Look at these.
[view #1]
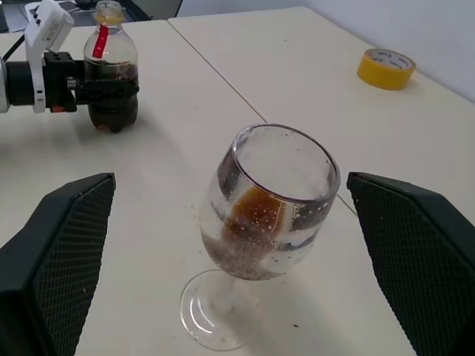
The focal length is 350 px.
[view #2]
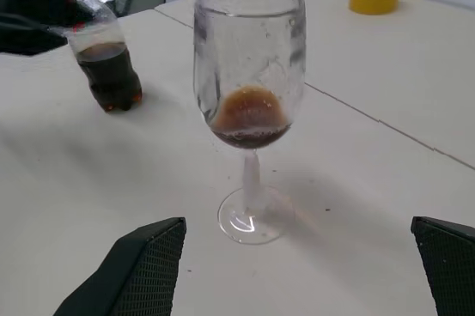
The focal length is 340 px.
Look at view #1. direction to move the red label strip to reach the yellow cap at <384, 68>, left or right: right
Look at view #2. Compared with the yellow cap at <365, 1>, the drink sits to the left in the photo.
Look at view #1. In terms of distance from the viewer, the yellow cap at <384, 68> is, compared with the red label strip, farther.
